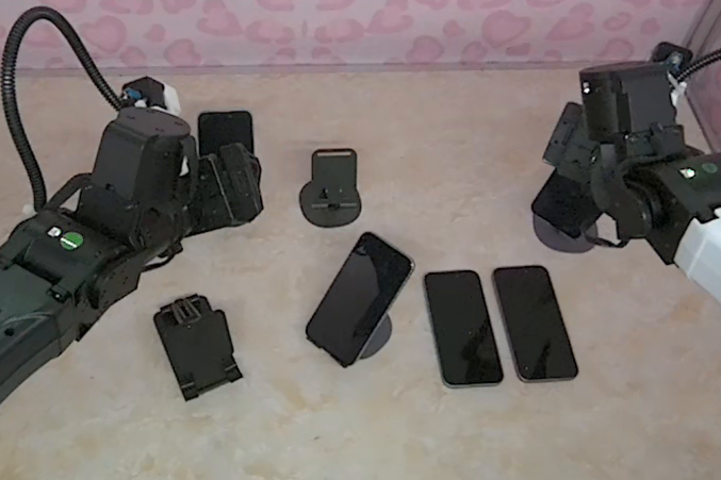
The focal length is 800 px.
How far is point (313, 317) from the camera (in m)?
0.929
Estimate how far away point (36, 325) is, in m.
0.507
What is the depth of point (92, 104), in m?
1.197
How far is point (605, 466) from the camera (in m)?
0.857
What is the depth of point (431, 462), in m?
0.860
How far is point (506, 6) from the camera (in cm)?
118.6
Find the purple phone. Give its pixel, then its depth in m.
(461, 324), 0.952 m
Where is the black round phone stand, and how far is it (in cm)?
(329, 201), 102.3 cm
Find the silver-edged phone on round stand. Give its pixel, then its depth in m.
(536, 334), 0.947 m
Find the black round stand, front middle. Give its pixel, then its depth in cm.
(381, 342), 94.6 cm
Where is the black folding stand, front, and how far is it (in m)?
(195, 335), 0.865 m
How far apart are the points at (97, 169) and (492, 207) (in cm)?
66.2
